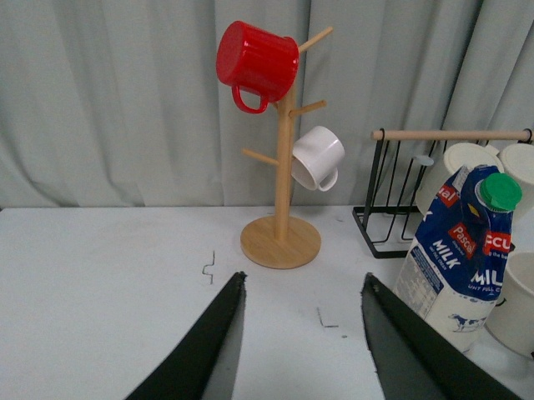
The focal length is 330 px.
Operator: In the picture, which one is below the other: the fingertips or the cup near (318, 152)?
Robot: The fingertips.
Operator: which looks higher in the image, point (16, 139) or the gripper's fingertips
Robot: Point (16, 139).
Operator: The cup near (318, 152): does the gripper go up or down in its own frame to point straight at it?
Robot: Down.
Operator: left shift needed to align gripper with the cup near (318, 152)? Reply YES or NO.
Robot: NO.
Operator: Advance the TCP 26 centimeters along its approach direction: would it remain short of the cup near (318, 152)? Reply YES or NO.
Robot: YES.
